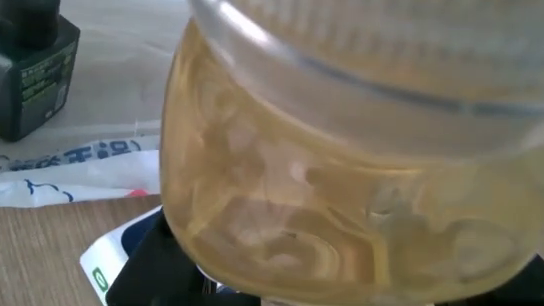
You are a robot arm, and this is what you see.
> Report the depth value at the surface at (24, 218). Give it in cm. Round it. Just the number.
26
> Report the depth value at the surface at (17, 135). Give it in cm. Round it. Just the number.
28
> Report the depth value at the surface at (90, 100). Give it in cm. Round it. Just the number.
34
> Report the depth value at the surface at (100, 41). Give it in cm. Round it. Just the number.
34
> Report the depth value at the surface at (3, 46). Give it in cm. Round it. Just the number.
22
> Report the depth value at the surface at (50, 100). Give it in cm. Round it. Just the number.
28
